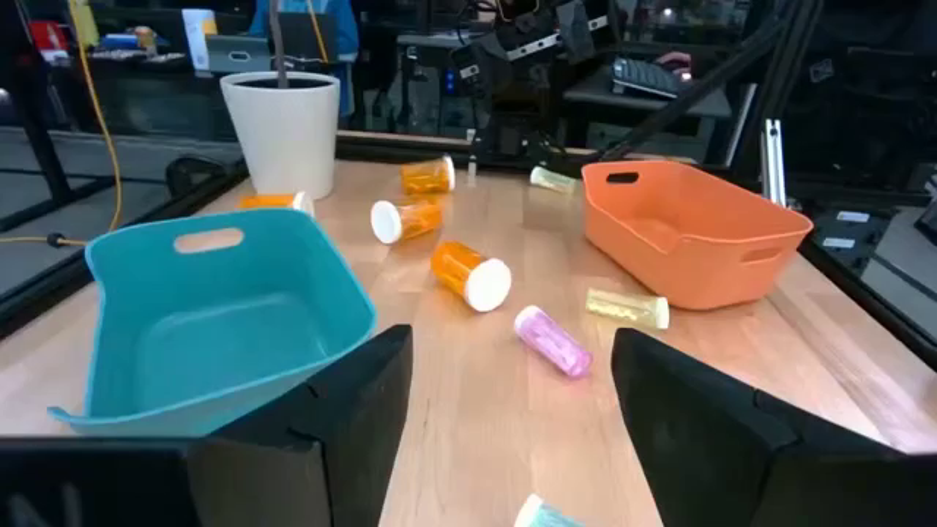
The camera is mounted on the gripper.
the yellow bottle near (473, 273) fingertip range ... 30.1 centimeters.
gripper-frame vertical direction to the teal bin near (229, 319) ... Down.
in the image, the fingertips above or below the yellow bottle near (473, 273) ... Below.
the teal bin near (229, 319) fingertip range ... 34.7 centimeters.
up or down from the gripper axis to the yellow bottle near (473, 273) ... Down.
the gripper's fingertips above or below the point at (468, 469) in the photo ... Above.
